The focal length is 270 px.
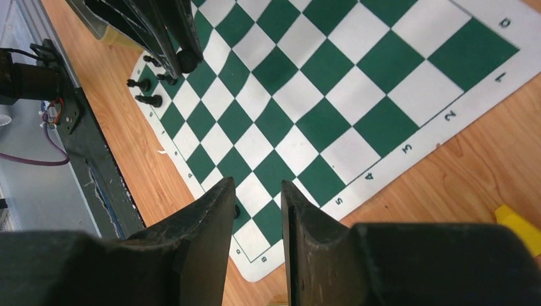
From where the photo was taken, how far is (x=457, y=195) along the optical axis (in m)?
0.200

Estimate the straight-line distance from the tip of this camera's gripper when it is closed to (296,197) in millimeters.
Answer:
44

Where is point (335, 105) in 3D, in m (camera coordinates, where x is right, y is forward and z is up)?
(0.060, 0.243, 0.041)

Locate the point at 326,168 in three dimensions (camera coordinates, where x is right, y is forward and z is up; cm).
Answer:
(5.4, 25.1, -1.6)

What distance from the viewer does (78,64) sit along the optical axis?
0.491 metres

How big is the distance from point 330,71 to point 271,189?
129mm

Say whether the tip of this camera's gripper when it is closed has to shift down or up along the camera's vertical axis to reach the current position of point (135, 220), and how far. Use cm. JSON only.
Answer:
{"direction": "down", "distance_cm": 9.0}

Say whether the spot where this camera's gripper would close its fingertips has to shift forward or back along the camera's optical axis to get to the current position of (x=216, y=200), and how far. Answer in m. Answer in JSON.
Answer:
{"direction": "back", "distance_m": 0.043}

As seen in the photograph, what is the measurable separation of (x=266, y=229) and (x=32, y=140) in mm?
630

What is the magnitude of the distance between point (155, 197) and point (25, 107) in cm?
49.0

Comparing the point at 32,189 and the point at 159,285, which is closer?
the point at 159,285

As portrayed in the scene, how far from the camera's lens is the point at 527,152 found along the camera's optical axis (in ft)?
0.585

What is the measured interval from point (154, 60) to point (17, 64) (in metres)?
0.300

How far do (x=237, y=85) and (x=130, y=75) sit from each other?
20.8cm

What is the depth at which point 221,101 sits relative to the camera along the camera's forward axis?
1.029 ft

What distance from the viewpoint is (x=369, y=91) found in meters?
0.227

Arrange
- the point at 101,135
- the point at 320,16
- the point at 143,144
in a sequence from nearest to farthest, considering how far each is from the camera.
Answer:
the point at 320,16, the point at 143,144, the point at 101,135

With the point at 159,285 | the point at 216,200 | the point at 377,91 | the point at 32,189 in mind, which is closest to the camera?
the point at 159,285

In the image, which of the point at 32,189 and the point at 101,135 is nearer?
the point at 101,135

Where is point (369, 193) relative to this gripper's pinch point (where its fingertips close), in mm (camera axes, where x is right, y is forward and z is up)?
(91, 81, -18)

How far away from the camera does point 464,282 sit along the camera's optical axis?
3.0cm

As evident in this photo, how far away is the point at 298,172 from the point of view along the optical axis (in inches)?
10.54

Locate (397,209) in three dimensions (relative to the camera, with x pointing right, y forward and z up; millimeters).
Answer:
(106, 223, -48)

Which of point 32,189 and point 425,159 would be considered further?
point 32,189

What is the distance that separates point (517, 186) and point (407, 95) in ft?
0.310

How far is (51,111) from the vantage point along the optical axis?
535mm

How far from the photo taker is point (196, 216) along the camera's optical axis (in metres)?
0.090
